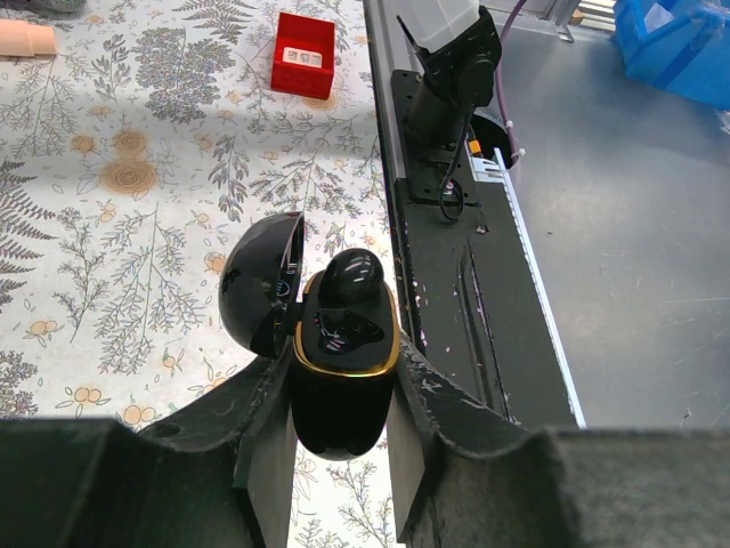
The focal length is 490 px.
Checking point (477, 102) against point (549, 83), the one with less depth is point (477, 102).
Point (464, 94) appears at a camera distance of 43.5 cm.
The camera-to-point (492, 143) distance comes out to 56.6 cm.
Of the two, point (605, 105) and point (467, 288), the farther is point (605, 105).
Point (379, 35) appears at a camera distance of 63.0 cm.
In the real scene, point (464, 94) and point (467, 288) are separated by 17.1 cm, point to point.
